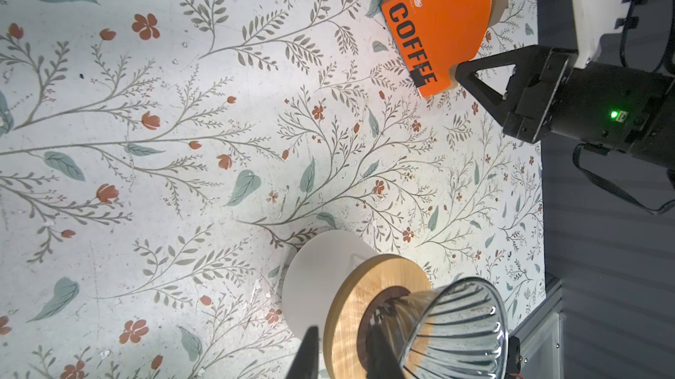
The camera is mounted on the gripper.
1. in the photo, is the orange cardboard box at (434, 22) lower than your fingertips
No.
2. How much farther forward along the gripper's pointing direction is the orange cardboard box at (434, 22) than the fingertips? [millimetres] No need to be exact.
257 mm.
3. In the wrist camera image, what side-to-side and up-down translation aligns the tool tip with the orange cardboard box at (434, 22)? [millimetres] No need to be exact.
94 mm right, then 88 mm up.
